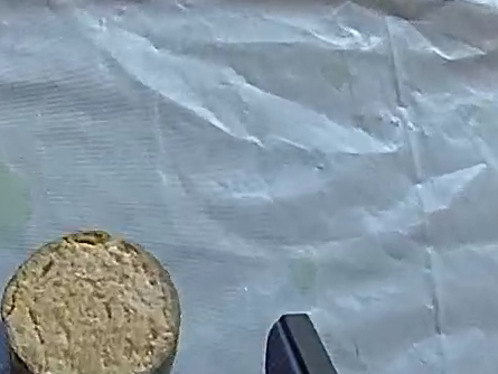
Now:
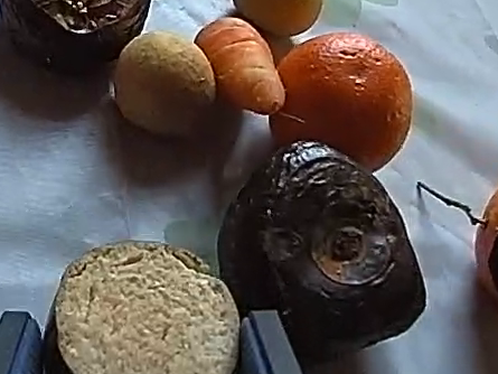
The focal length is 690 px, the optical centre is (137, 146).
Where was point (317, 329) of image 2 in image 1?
out of view
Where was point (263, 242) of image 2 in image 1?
out of view
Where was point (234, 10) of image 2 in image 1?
out of view
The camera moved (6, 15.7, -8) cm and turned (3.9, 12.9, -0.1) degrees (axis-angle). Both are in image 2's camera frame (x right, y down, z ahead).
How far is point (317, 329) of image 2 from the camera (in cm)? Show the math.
In image 1: out of view, so can't triangulate
Depth by eye: about 13.6 cm
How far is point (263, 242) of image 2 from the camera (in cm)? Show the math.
In image 1: out of view, so can't triangulate
Depth by eye: about 13.9 cm
